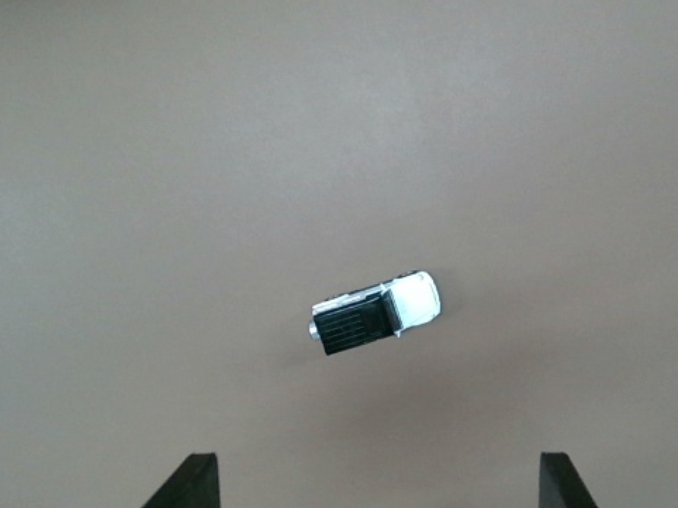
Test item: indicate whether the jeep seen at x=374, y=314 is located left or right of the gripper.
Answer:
left
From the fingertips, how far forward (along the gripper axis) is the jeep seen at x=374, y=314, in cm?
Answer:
35.6 cm
